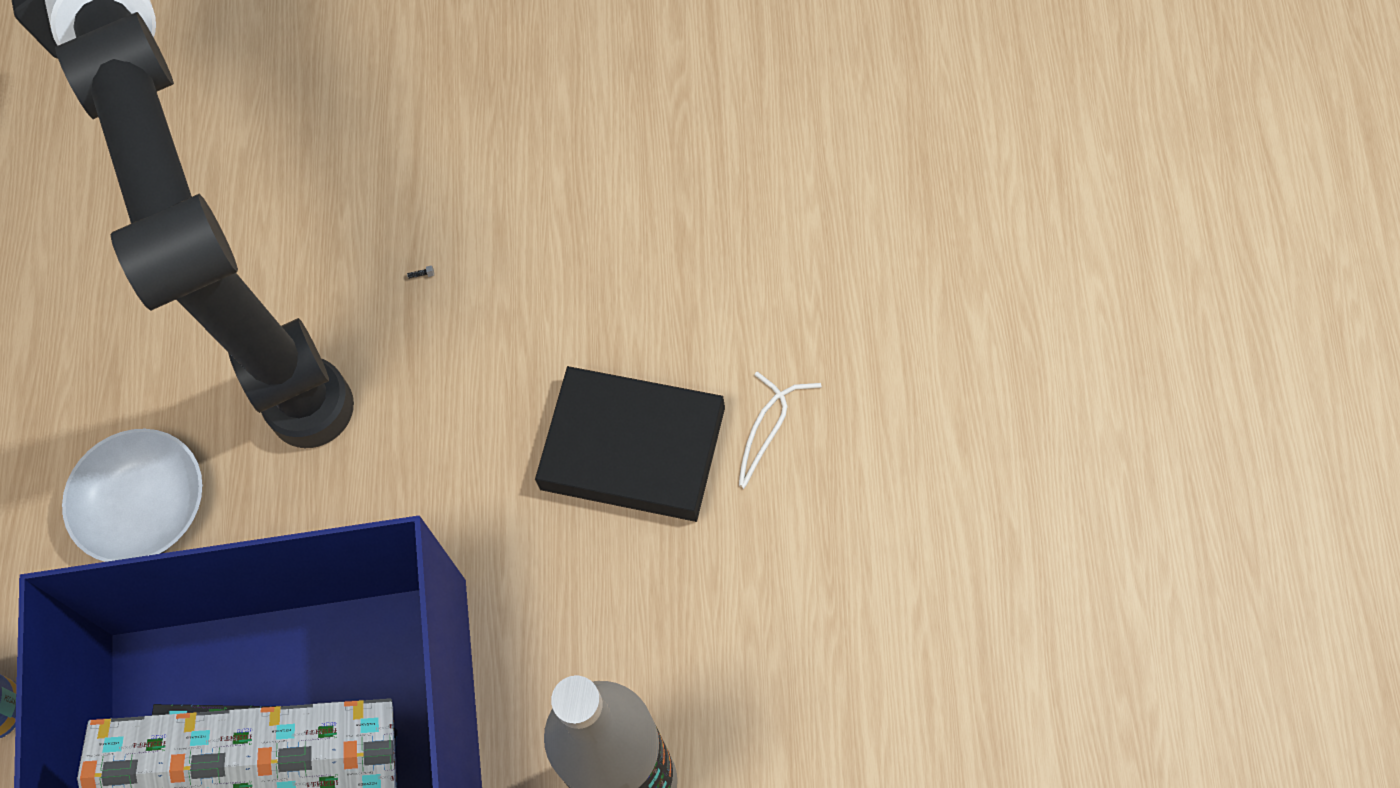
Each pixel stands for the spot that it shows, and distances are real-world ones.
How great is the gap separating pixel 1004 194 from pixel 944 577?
1.169ft

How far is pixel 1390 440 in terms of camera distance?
140.8cm

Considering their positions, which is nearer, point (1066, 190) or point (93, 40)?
point (93, 40)

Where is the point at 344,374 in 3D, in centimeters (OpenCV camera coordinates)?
(-31.0, -1.7, 150.1)

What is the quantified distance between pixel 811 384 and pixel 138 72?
0.59 m

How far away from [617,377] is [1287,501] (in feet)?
1.83

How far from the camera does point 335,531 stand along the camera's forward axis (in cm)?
126.5

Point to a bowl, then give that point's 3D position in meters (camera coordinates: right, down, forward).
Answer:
(132, 495), at (-0.485, 0.087, 1.468)

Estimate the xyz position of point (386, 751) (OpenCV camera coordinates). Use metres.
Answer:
(-0.218, 0.248, 1.194)

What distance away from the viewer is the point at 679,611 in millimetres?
1398

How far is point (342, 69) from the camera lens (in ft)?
5.32

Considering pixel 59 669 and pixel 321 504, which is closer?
pixel 59 669

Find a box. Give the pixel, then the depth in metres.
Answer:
[631,443], 1.425 metres

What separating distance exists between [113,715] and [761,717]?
52.6cm

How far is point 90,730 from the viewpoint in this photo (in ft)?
3.93

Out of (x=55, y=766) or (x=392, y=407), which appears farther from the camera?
(x=392, y=407)

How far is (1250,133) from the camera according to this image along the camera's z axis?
152.5 centimetres

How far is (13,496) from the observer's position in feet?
4.86

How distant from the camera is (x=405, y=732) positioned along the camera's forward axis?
137.3 cm
